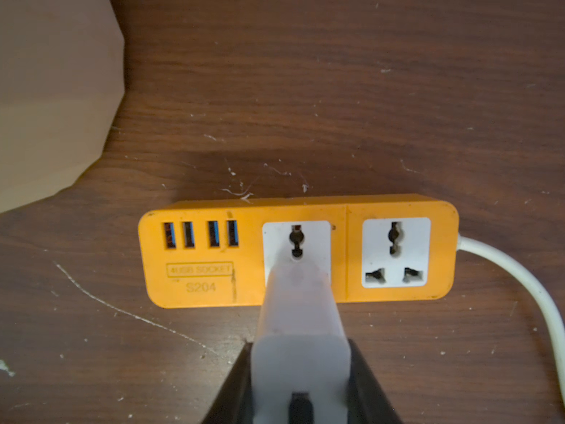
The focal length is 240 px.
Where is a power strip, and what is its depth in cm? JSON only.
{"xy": [379, 243], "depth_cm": 12.0}
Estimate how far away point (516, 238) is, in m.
0.152
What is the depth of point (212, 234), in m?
0.121
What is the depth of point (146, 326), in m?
0.164
